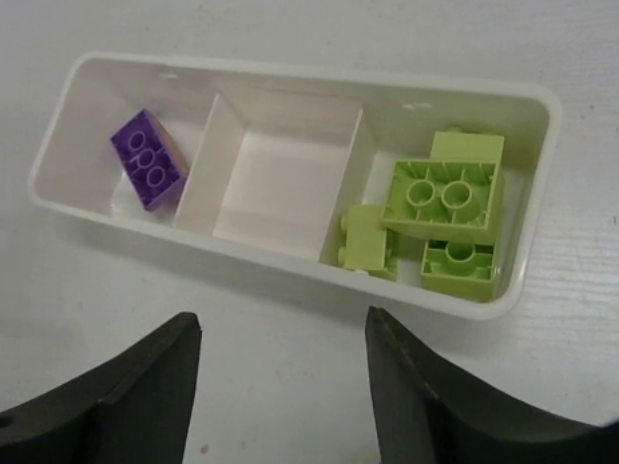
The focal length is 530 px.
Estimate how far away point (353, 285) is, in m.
0.218
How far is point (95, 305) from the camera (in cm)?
34.5
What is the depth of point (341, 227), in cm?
25.5
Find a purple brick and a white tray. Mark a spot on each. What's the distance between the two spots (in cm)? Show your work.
Purple brick: at (151, 157), depth ≈ 33.5 cm
White tray: at (288, 146), depth ≈ 31.5 cm
Gap across the image ≈ 8.7 cm
Depth gap = 33.5 - 31.5 = 2.0 cm
Total distance = sqrt(gap across the image^2 + depth gap^2) = sqrt(8.7^2 + 2.0^2) = 8.9 cm
